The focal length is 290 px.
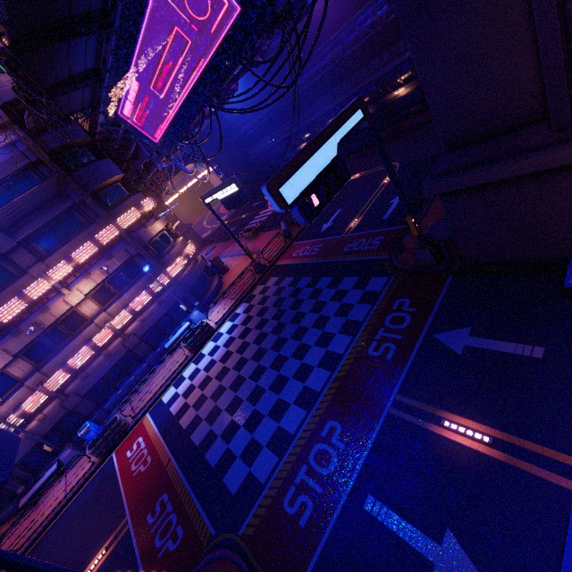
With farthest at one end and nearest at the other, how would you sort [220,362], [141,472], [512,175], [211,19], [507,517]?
1. [220,362]
2. [141,472]
3. [211,19]
4. [512,175]
5. [507,517]

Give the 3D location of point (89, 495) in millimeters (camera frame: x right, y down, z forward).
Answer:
(-10327, 11032, 15055)

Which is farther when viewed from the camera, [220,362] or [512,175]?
[220,362]

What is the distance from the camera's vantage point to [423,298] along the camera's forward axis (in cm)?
1159

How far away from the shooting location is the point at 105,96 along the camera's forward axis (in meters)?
17.2

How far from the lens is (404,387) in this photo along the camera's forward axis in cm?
930

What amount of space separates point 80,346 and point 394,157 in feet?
93.7

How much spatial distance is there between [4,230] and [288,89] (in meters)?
17.9

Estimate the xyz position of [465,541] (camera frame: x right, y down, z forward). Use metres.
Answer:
(3.79, 5.40, 6.05)

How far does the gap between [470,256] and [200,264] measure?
66.5 feet

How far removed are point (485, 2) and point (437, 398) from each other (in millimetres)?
9868

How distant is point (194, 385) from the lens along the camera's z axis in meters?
17.0

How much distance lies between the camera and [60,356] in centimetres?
1858

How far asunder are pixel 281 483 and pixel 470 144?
12171mm

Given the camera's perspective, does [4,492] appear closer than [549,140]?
No

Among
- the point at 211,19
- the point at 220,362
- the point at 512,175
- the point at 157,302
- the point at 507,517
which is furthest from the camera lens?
the point at 157,302

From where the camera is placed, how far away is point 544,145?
723 centimetres

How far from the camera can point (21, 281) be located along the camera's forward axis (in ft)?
57.1

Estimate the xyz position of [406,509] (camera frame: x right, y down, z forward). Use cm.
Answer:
(295, 549, 701)

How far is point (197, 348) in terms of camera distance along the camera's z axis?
19906 mm

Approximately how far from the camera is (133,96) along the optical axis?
1612 centimetres

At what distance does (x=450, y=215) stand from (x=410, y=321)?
410 cm

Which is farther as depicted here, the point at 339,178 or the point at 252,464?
the point at 252,464
